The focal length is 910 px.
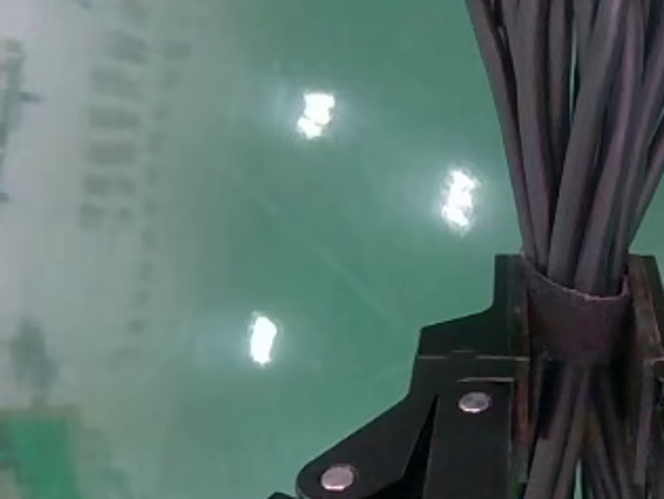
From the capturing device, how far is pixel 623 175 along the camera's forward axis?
13.4 centimetres

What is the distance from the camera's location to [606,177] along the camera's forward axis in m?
0.135

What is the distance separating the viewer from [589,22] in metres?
0.129

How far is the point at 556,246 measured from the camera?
14.2 centimetres

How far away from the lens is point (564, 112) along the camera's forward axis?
139 mm

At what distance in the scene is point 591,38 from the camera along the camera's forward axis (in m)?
0.129
